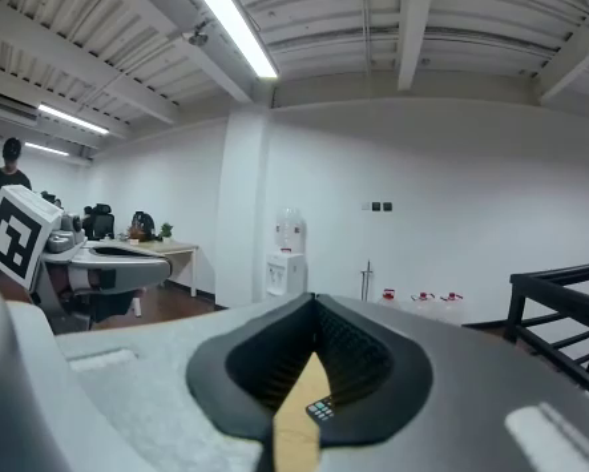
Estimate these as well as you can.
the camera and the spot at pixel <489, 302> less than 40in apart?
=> Nope
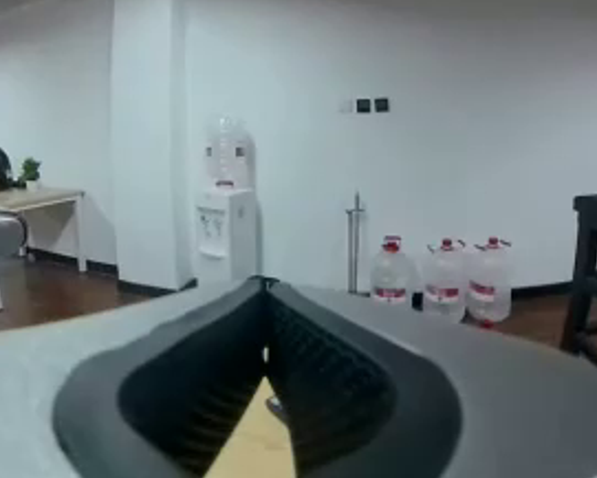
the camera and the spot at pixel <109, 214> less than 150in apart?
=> Yep
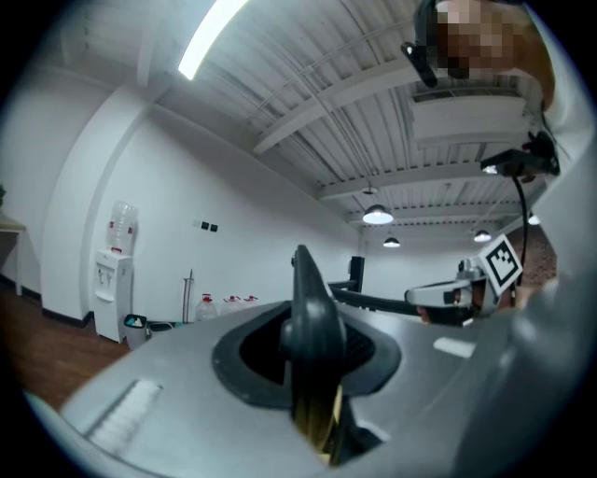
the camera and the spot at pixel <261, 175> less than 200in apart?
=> Yep
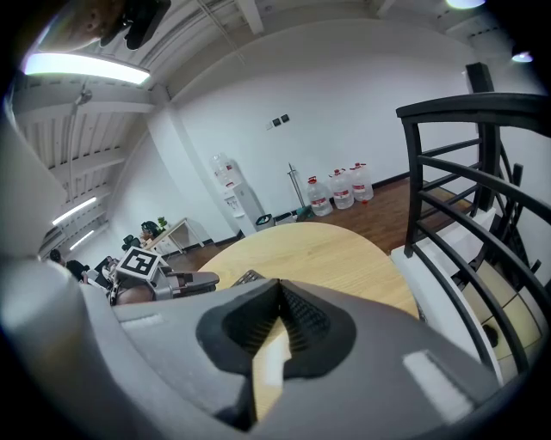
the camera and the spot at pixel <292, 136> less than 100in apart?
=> Yep
